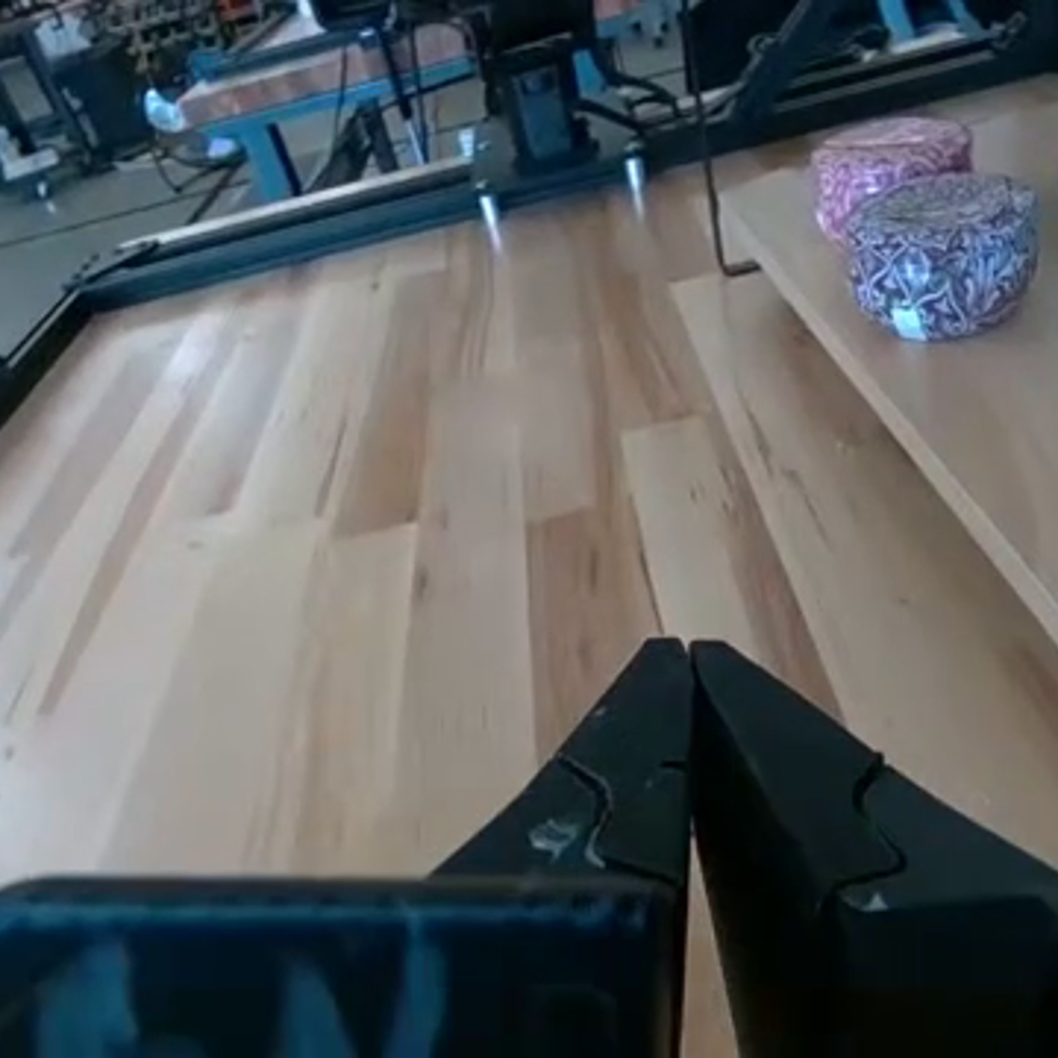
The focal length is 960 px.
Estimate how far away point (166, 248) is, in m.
0.76
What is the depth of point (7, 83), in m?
4.86
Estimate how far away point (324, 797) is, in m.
0.29
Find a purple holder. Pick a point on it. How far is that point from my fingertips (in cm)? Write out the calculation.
Where the fingertips would meet: pixel (689, 704), depth ≈ 11.0 cm
Purple holder: pixel (941, 236), depth ≈ 30.6 cm
Ahead = object depth - fingertip depth = 30.6 - 11.0 = 19.6 cm
Right of the fingertips ≈ 10.0 cm
Down from the fingertips ≈ -11.6 cm
Distance = √(ahead² + right² + down²) = √(19.6² + 10.0² + (-11.6)²) = 24.9 cm
